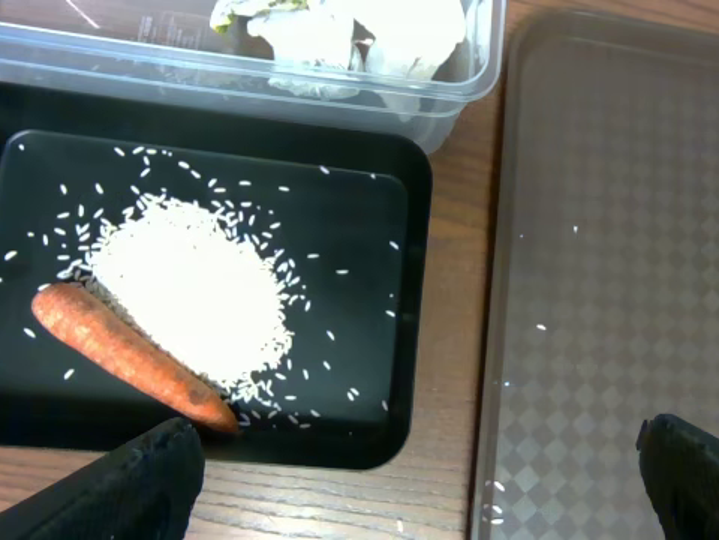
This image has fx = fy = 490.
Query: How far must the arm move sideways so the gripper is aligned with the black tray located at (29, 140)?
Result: Left: 23.9cm.
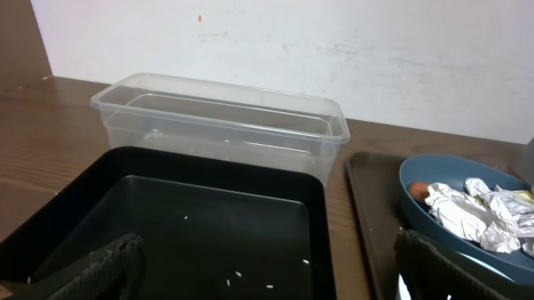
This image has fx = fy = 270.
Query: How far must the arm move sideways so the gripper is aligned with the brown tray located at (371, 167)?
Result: Right: 17.0cm.
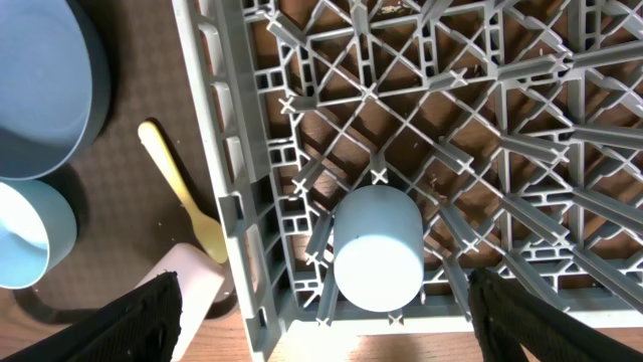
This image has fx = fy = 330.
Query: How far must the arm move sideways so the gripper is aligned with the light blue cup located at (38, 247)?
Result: Left: 33.5cm.
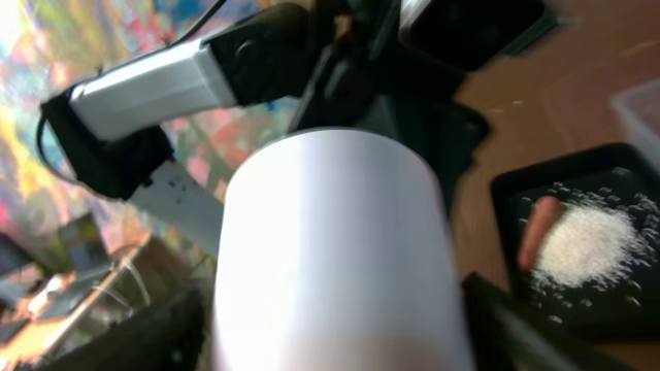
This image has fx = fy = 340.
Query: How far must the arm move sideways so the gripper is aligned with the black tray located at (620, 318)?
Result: Right: 30.0cm.
